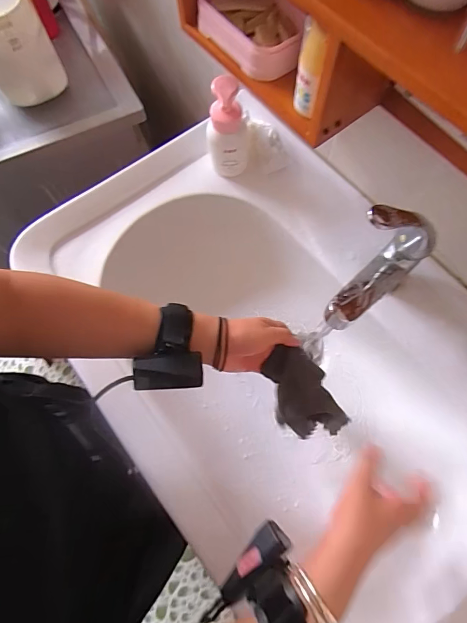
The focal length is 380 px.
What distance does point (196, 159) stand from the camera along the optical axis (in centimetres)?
62.3

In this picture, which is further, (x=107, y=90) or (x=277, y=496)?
(x=107, y=90)

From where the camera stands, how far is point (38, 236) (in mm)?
632

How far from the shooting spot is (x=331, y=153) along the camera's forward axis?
0.571 metres

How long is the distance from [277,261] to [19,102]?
558mm

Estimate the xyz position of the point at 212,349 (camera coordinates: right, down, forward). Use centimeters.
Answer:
(-2.1, 3.7, 43.9)

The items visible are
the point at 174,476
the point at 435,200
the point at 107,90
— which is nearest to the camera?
the point at 435,200

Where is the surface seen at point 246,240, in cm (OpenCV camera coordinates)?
(2.2, -11.9, 60.0)

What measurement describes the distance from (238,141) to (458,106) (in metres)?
0.345

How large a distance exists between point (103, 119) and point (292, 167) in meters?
0.366

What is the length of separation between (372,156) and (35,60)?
1.908 ft

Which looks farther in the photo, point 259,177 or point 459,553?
point 259,177

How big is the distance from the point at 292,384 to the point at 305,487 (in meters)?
0.180

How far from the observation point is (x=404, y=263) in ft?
1.435

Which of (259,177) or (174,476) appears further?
(259,177)

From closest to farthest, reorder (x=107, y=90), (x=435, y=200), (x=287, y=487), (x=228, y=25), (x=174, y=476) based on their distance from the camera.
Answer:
(x=228, y=25) → (x=435, y=200) → (x=174, y=476) → (x=287, y=487) → (x=107, y=90)

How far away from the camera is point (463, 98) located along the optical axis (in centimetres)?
23.9

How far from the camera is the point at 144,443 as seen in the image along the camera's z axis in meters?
0.509

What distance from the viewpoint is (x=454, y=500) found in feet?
1.660

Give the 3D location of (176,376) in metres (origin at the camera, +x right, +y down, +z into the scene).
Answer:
(-0.055, 0.059, 0.397)

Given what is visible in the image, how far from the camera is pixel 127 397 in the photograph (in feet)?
1.704

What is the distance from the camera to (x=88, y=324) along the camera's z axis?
0.393m

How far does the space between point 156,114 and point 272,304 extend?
2.503 ft
